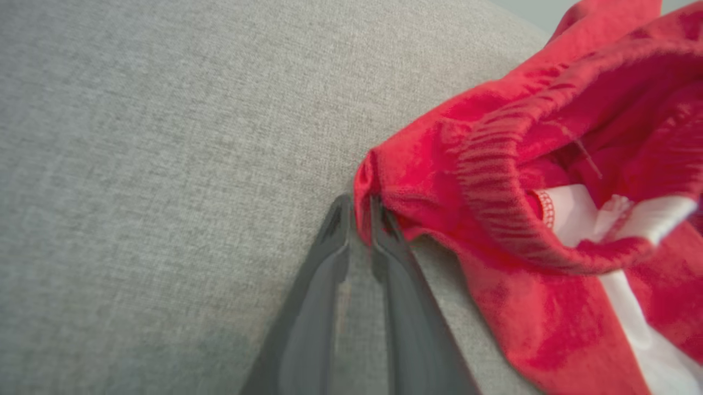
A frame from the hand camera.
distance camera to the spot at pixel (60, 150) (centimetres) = 7.3
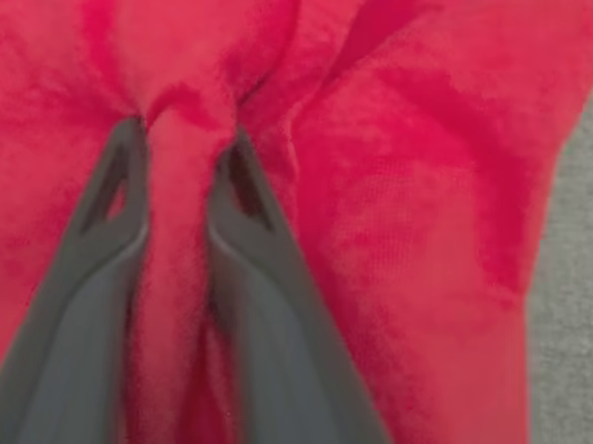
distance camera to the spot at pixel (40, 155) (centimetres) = 12.0
